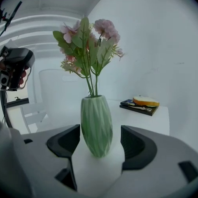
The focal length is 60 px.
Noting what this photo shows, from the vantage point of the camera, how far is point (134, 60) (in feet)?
1.163

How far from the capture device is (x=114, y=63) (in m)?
0.502

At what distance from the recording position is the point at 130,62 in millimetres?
387

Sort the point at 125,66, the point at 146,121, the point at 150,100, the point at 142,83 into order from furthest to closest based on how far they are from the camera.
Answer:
the point at 125,66 > the point at 142,83 > the point at 150,100 > the point at 146,121

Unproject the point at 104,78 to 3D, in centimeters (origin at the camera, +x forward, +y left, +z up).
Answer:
(65.5, -6.1, 23.2)

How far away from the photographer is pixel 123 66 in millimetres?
443

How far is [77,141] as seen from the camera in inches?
3.16

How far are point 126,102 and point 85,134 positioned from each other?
0.358 meters

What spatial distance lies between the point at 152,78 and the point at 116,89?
0.317 m

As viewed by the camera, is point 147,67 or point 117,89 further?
point 117,89

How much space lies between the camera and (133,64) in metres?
0.373

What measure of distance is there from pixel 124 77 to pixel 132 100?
0.697 feet

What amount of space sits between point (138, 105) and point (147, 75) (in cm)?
21.4

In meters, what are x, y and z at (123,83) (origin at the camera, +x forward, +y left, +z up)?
(0.483, -0.217, 0.137)

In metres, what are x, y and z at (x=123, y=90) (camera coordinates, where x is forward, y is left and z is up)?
(0.506, -0.216, 0.075)

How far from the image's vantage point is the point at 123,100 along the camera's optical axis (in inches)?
20.71

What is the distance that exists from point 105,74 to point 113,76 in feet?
0.394

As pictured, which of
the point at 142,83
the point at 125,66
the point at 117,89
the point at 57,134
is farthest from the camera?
the point at 117,89

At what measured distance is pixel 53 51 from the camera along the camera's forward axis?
76.2cm

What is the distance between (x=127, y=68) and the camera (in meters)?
0.423

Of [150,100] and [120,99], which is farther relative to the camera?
[120,99]

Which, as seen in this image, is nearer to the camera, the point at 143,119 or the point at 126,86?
the point at 143,119

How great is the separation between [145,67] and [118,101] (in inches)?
13.79
